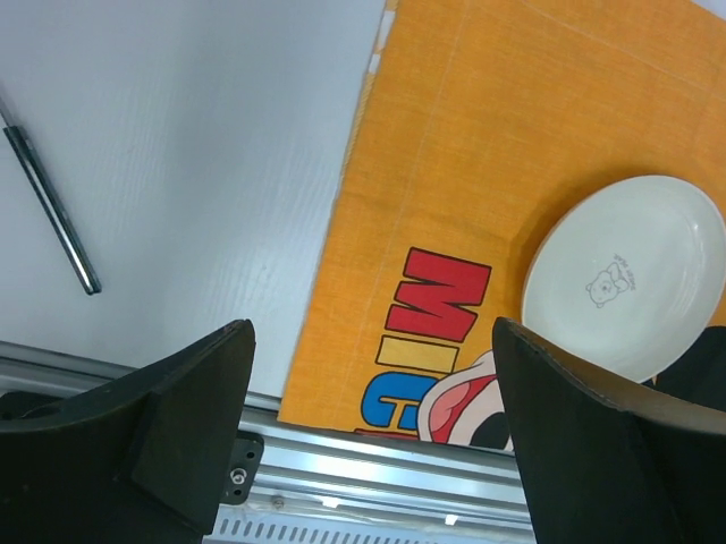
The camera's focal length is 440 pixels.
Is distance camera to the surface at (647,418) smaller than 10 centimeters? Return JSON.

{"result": true}

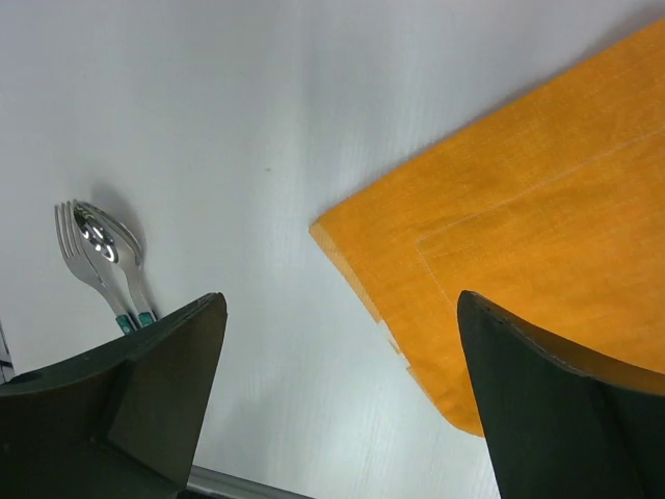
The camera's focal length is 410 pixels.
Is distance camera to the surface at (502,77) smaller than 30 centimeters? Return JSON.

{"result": true}

